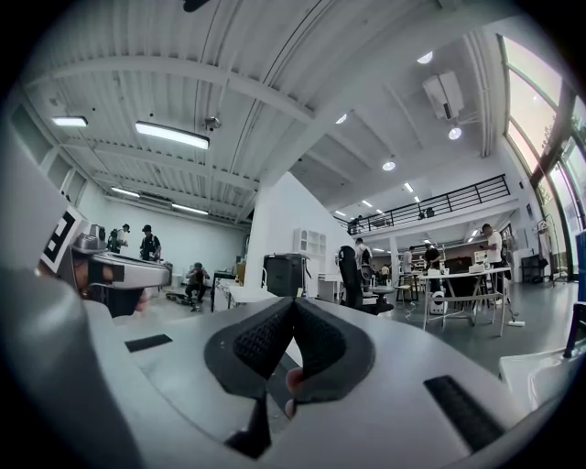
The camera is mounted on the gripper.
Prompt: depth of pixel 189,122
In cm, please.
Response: Roughly 143.8 cm.

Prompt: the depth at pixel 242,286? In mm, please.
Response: Roughly 2236 mm.

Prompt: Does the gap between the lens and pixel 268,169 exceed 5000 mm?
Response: No.

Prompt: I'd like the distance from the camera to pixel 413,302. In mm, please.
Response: Roughly 2722 mm.

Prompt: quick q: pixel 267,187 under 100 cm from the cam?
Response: No.

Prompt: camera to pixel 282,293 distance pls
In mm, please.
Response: Roughly 1922 mm.

